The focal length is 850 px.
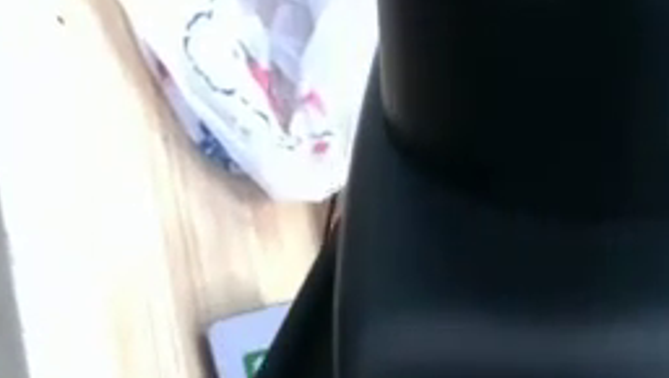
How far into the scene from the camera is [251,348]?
1.234 feet

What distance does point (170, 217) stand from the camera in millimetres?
386

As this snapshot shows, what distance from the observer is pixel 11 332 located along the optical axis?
0.880ft

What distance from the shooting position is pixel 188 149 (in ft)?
1.410

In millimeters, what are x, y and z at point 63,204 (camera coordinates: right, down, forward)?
(-89, 6, 309)

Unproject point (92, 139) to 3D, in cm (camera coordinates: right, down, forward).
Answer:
(-8.8, -1.7, 34.2)

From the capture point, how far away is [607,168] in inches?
2.29

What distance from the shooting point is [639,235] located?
5.9 cm

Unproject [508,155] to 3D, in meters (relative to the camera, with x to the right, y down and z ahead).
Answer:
(0.012, -0.002, 0.060)

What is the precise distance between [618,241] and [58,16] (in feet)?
1.036

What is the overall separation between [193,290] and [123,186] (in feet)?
0.191

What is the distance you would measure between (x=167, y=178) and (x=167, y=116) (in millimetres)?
36

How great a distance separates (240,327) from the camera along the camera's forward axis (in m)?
0.379

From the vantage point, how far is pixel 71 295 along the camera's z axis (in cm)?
29.8

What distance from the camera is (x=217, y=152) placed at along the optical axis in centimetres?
45.0

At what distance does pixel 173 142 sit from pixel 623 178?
365 mm
